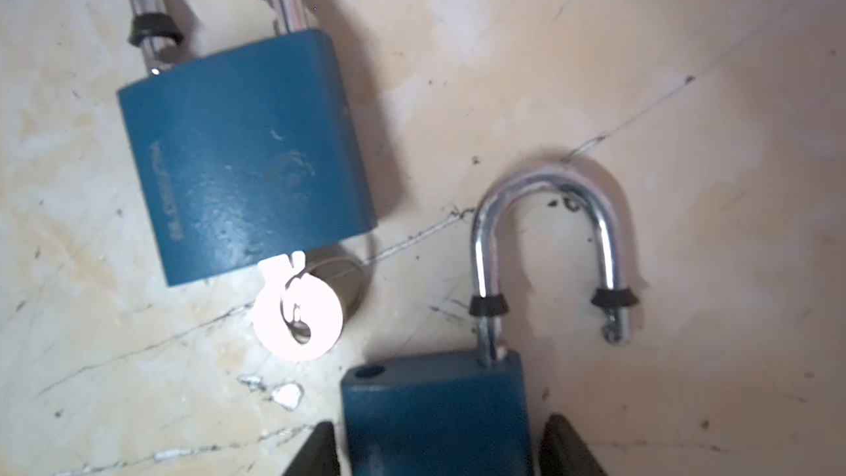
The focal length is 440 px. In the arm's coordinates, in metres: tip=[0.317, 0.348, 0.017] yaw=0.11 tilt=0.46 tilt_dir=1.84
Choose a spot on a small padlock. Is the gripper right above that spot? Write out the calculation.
Small padlock: at (440, 469)
Where the gripper would land: (429, 451)
Error right in the picture: about 0.002 m
Error up in the picture: about 0.002 m
Picture right, in the arm's axes = (cos(yaw), sin(yaw)) = (cos(0.11), sin(0.11)) = (0.994, 0.110)
Picture up, in the arm's axes = (-sin(yaw), cos(yaw)) = (-0.110, 0.994)
Move = error right * picture right + error up * picture up = 0.002 * (0.994, 0.110) + 0.002 * (-0.110, 0.994) = (0.002, 0.002) m
Target = tip + move = (0.317, 0.348) + (0.002, 0.002) = (0.319, 0.350) m
Length of the move = sqrt(0.002^2 + 0.002^2) = 0.003 m
Lined up (within 0.02 m)? 0.003 < 0.02, so yes
